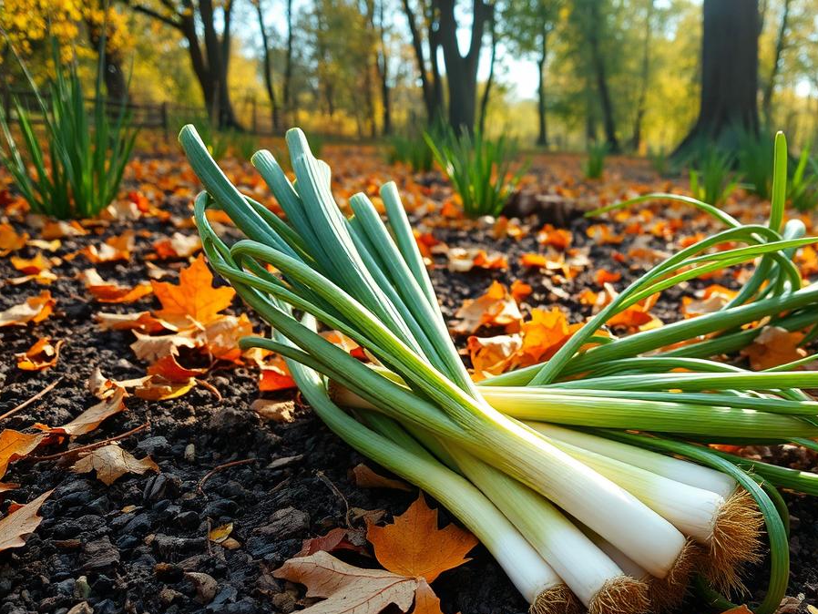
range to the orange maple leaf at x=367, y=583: 38.8 cm
